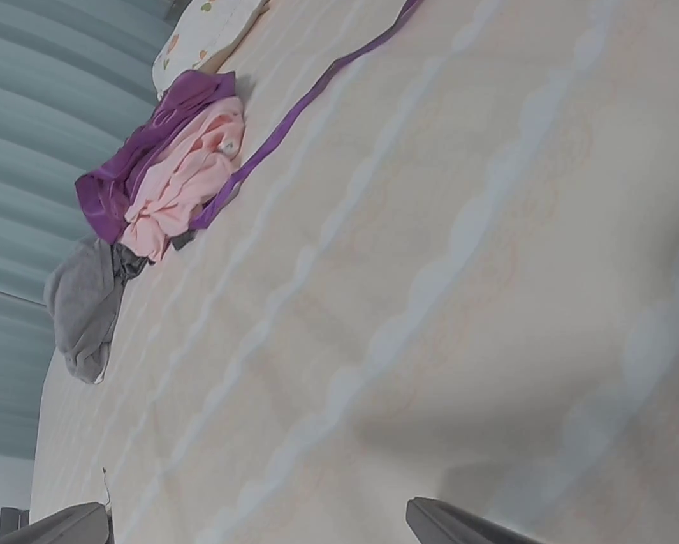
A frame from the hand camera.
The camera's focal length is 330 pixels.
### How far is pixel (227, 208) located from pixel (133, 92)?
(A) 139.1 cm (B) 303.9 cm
(A)

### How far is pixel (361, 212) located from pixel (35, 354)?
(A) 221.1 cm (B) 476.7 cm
(A)

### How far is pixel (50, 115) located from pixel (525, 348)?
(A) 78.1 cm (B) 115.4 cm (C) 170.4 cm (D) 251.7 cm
(C)

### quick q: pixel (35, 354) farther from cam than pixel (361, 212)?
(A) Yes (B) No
(A)

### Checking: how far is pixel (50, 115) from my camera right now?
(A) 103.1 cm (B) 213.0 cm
(A)

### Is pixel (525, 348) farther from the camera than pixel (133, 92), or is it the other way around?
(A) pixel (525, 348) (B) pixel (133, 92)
(B)

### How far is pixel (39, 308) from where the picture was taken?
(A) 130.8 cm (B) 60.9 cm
(A)

